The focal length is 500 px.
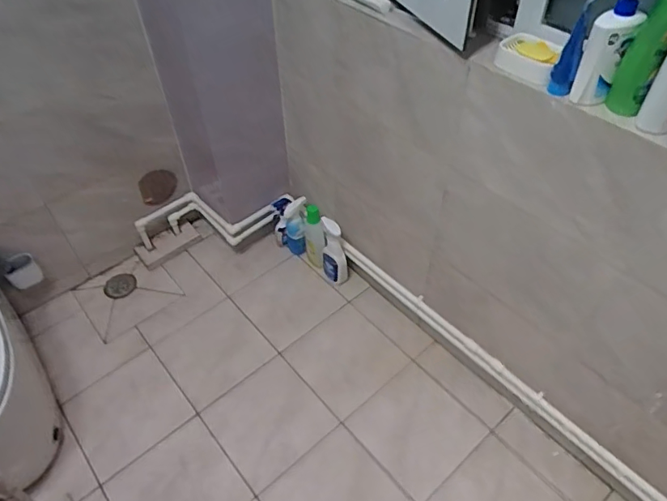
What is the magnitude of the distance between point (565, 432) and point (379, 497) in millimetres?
502

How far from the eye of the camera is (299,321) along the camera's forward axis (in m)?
1.665

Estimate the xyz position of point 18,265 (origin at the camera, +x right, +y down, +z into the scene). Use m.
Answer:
(-0.974, 0.046, 1.534)

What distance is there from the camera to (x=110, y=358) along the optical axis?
5.103 ft

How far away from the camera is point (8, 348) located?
4.122 feet

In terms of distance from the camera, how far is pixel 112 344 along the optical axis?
1583 millimetres

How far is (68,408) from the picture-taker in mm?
1443

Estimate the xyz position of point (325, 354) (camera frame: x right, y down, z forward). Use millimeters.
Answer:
(-27, 331, 1580)

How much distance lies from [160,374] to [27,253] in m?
0.556

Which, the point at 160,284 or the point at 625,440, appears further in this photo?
the point at 160,284

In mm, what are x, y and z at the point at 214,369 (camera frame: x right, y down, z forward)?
(-371, 369, 1545)

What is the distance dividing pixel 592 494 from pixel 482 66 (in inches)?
41.67

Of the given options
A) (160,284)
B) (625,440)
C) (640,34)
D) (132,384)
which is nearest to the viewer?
(640,34)

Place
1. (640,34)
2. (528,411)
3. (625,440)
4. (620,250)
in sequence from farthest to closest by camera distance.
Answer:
(528,411) → (625,440) → (620,250) → (640,34)

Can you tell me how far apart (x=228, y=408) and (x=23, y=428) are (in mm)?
524

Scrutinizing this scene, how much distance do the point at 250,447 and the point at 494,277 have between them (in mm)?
809

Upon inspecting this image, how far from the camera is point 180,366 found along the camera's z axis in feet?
5.106

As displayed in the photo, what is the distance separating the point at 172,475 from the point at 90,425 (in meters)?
0.294

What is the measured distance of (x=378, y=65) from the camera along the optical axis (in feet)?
3.975

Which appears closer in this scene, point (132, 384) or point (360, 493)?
point (360, 493)

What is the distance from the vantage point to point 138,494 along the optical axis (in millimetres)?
1289

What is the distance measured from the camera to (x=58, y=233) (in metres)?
1.574

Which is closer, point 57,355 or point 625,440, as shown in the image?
point 625,440
